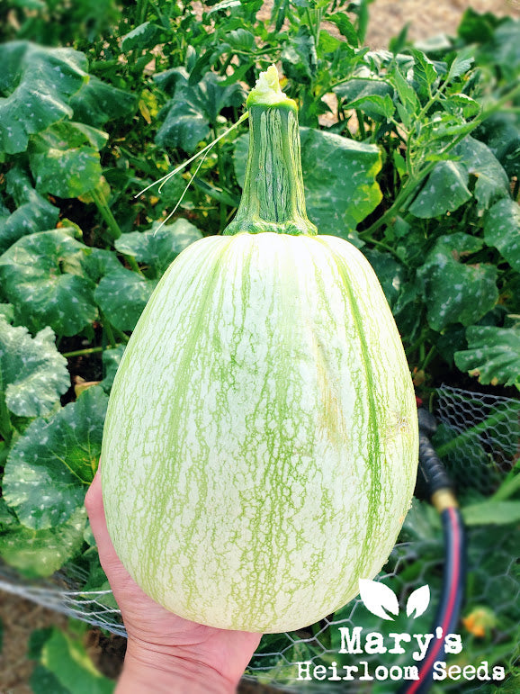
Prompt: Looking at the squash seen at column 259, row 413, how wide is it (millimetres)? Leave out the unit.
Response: 163

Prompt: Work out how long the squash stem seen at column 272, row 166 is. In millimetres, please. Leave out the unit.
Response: 95

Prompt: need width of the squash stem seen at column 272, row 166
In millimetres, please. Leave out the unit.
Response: 31

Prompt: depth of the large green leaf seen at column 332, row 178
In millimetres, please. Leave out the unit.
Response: 593

